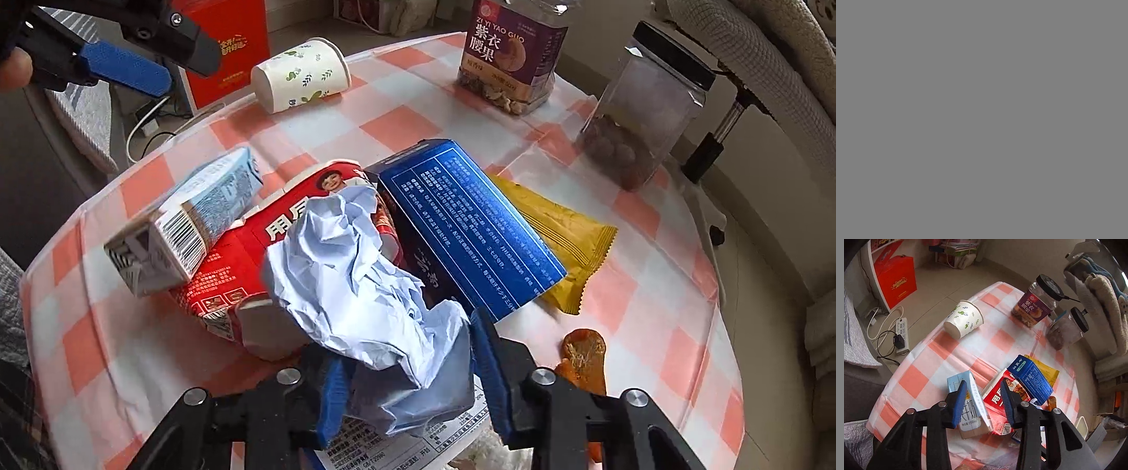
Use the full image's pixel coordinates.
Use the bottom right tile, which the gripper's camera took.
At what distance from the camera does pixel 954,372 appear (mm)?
roughly 241 mm

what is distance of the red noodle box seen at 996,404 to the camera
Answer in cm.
roughly 20.5 cm

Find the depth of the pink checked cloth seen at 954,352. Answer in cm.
roughly 25.6 cm

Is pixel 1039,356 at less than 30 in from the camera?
yep

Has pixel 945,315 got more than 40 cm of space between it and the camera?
yep

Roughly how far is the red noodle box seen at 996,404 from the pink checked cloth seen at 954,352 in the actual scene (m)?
roughly 0.152 m

